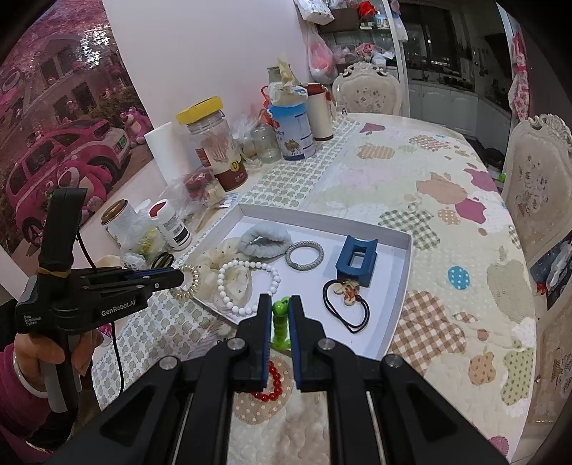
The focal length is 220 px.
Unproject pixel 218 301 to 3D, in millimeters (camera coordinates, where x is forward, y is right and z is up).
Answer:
(301, -82, -82)

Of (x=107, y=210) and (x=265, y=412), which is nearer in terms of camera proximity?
(x=265, y=412)

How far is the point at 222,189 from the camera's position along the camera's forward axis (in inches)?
20.47

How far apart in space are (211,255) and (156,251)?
18.7 centimetres

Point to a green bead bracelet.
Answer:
[280, 320]

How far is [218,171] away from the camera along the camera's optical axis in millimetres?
533

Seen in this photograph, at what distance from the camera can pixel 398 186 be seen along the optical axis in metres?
0.40

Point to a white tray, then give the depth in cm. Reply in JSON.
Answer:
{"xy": [402, 282], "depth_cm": 25.4}

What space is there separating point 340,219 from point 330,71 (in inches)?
52.19

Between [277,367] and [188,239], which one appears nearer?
[277,367]

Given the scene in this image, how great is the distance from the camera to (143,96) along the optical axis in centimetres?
39.9

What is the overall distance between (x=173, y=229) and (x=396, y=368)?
0.45 metres

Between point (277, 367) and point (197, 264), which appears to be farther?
point (197, 264)

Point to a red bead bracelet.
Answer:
(276, 383)

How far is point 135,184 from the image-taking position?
465 millimetres

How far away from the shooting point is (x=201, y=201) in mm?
491

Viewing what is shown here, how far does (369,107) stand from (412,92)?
1.88 m

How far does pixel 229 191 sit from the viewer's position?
57.0cm

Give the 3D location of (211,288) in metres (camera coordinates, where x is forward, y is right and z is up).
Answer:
(0.311, -0.096, -0.066)

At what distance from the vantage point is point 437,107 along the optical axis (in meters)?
1.92
